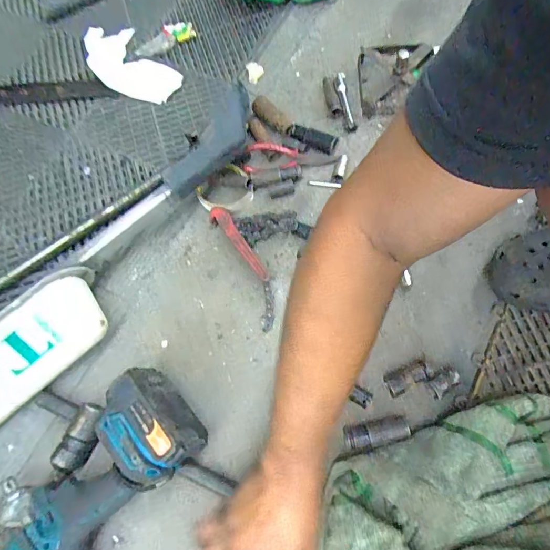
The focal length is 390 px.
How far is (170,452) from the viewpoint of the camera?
1.360 feet

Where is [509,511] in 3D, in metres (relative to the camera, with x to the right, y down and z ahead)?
(0.245, 0.247, 0.378)

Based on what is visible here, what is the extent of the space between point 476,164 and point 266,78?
58.5cm

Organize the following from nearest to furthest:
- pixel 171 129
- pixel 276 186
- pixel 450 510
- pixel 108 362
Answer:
pixel 450 510 < pixel 108 362 < pixel 276 186 < pixel 171 129

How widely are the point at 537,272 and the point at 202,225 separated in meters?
0.470

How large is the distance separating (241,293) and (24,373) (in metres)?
0.271

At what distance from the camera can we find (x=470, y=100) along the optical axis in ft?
0.627

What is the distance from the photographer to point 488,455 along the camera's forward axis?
39.7cm

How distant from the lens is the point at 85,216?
65.1 centimetres

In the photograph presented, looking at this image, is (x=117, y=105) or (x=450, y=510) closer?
(x=450, y=510)

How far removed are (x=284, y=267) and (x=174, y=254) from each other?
0.169 m

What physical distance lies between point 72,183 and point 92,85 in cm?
20.3

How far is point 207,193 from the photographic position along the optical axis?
62.6 cm

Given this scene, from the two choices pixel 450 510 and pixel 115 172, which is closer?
pixel 450 510

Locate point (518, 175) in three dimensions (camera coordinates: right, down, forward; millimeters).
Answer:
(123, -50, 184)

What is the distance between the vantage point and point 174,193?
0.559 m

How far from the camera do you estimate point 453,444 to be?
0.411 metres

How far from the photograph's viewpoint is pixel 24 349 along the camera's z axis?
512mm

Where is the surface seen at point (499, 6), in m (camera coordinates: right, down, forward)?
(0.106, -0.127, 0.174)

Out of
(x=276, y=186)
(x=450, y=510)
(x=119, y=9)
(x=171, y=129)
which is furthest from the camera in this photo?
(x=119, y=9)

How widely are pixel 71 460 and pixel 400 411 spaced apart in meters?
0.399

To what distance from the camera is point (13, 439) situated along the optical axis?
21.03 inches

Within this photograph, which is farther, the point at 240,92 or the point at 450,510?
the point at 240,92
